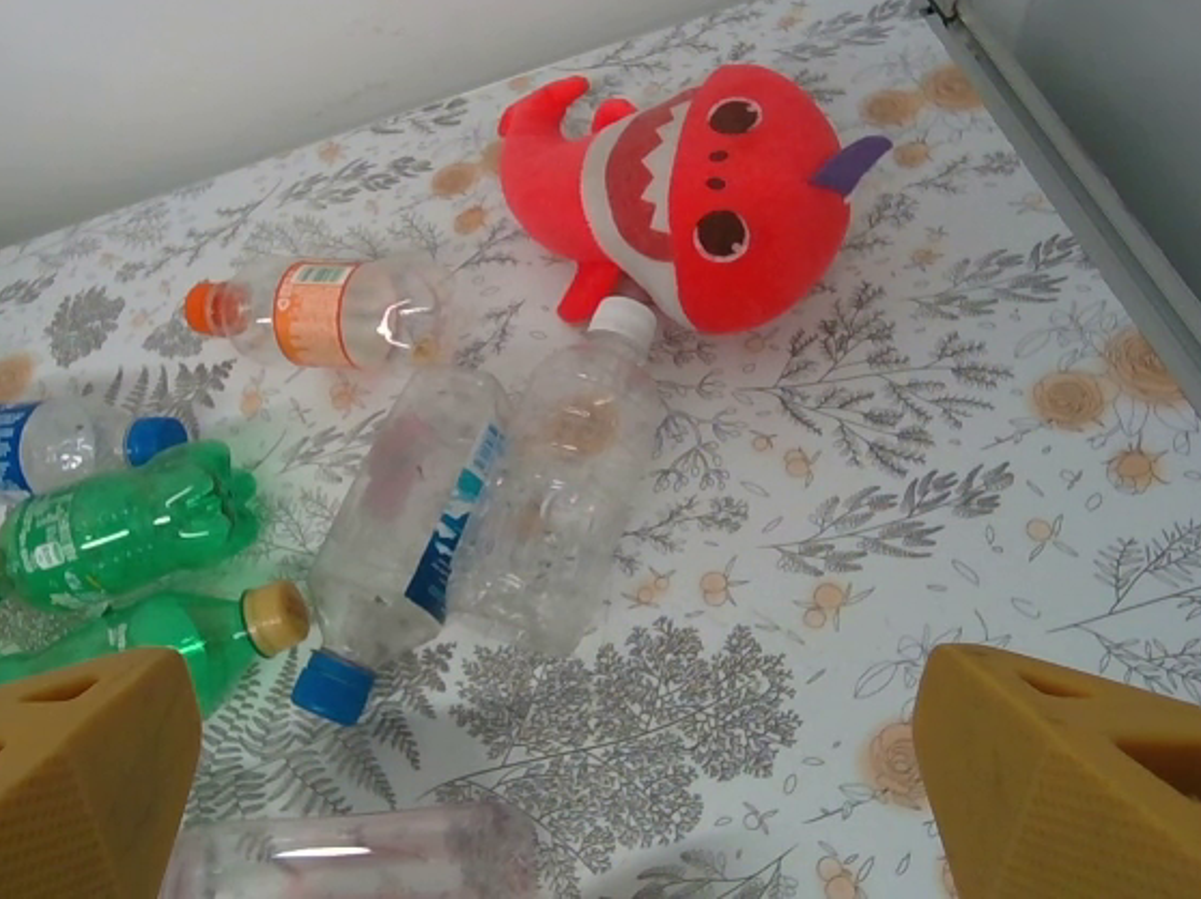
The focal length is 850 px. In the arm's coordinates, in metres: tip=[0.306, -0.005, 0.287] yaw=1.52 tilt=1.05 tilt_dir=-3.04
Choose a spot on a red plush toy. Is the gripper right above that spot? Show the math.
Red plush toy: pixel (711, 190)
Where the gripper would land: (740, 852)
Gap right in the image ≈ 0.024 m, after correcting for the viewing angle (in raw pixels, the point is left of the landing spot)
Gap up in the image ≈ 0.247 m
Image right, in the arm's axes = (cos(yaw), sin(yaw)) = (cos(1.52), sin(1.52)) = (0.051, 0.999)
Image up, in the arm's axes = (-sin(yaw), cos(yaw)) = (-0.999, 0.051)
Move = gap right × image right + gap up × image up = 0.024 × (0.051, 0.999) + 0.247 × (-0.999, 0.051) = (-0.246, 0.037) m
New position = tip + move = (0.306, -0.005) + (-0.246, 0.037) = (0.060, 0.032) m
Distance to move = √((-0.246)² + 0.037²) = 0.249 m
Lined up (within 0.02 m)? 0.249 ≥ 0.02, so no
